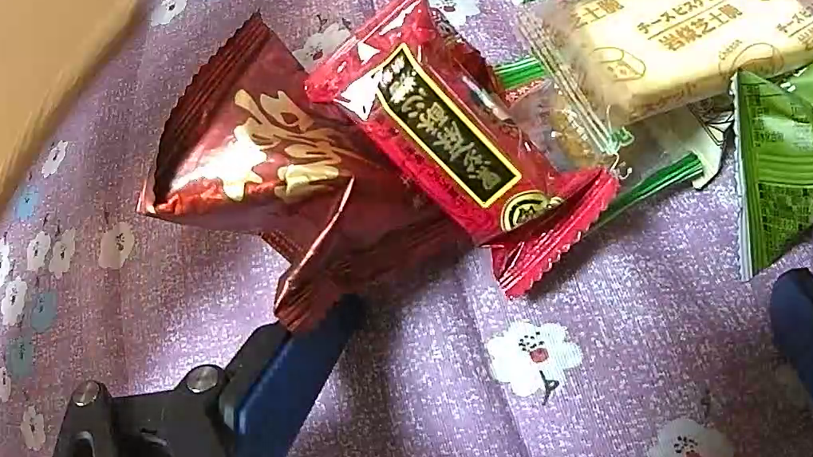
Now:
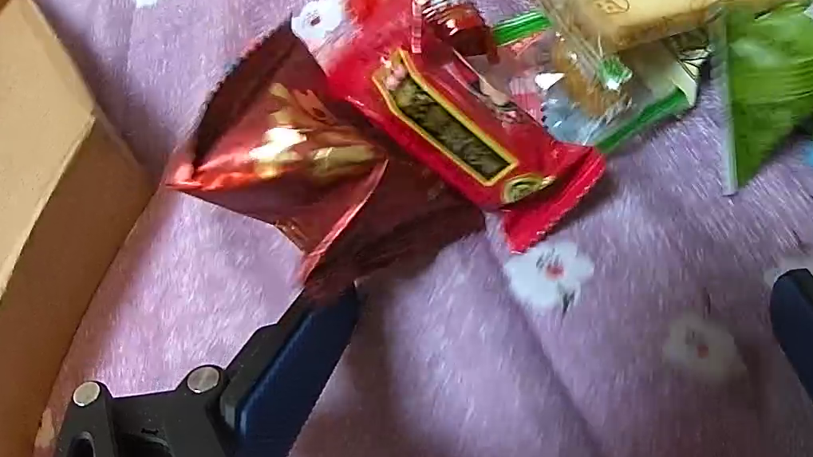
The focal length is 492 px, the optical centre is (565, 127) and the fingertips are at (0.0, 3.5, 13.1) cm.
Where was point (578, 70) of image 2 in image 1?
[576, 130]
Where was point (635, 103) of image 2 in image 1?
[638, 170]
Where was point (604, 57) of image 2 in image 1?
[613, 130]
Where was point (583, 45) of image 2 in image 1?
[590, 116]
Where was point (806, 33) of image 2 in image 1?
out of view
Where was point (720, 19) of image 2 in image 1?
[746, 91]
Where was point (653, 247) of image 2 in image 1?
[651, 341]
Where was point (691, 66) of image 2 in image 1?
[715, 130]
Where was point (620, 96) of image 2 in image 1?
[618, 163]
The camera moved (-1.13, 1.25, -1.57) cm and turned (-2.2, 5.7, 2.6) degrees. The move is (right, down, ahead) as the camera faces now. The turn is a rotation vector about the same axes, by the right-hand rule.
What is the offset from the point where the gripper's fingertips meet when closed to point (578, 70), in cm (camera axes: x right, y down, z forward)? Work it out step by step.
In image 1: (576, 130)
Lens distortion: small
With the camera's turn undone = (576, 130) rotated by (2.2, -5.7, -2.6) degrees = (527, 112)
Disparity in x = 527 - 578 = -51 px
Pixels from centre = 527 - 565 = -38 px
Depth = (focal length * move right - pixels from centre * move ahead) / disparity = (492 * (-1.13) - (-38) * (-1.57)) / (-51) = (-555.96 - 59.66) / (-51) = -615.62 / (-51) = 12.1 cm
Right of the camera = (x - centre x) * depth / focal length = (578 - 565) * 12.1 / 492 = 0.3 cm
Down from the camera = (y - centre y) * depth / focal length = (70 - 127) * 12.1 / 492 = -1.4 cm
From the fingertips = (right, down, depth) - fingertips = (0.3, -1.4, 12.1) - (0.0, 3.5, 13.1) = (0.3, -4.9, -1.0) cm
Would the fingertips close on that exact spot? no
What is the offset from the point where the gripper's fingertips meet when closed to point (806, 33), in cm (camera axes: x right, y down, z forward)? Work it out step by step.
In image 1: out of view, so can't triangulate
Depth ≈ 12.6 cm
Right of the camera ≈ 6.8 cm
Down from the camera ≈ -2.7 cm
From the fingertips = (right, down, depth) - fingertips = (6.8, -2.7, 12.6) - (0.0, 3.5, 13.1) = (6.8, -6.2, -0.5) cm
Would the fingertips close on that exact spot? no
